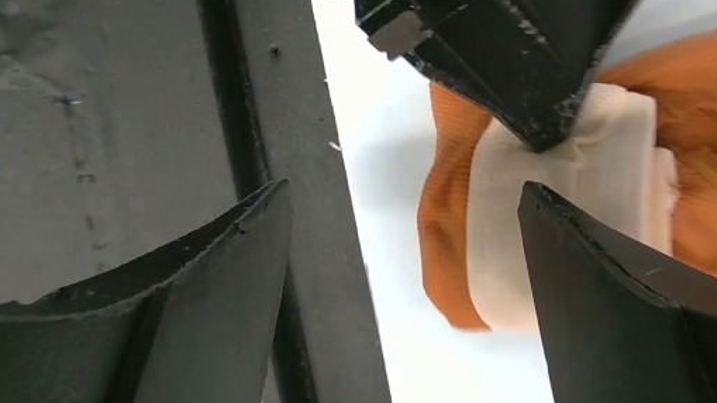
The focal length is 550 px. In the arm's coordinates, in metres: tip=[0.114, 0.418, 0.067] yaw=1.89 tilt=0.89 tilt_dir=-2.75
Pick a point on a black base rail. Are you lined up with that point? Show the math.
Black base rail: pixel (275, 71)
Going straight down, the gripper lands at: (414, 171)
Error right in the picture ~ -0.056 m
Error up in the picture ~ 0.040 m
Picture right, in the arm's axes = (cos(yaw), sin(yaw)) = (cos(1.89), sin(1.89)) = (-0.314, 0.949)
Picture up, in the arm's axes = (-sin(yaw), cos(yaw)) = (-0.949, -0.314)
Move = error right * picture right + error up * picture up = -0.056 * (-0.314, 0.949) + 0.040 * (-0.949, -0.314) = (-0.020, -0.066) m
Goal = tip + move = (0.114, 0.418) + (-0.020, -0.066) = (0.094, 0.352) m
Length of the move = sqrt((-0.020)**2 + (-0.066)**2) = 0.069 m
Lined up (within 0.02 m)? 0.069 >= 0.02, so no
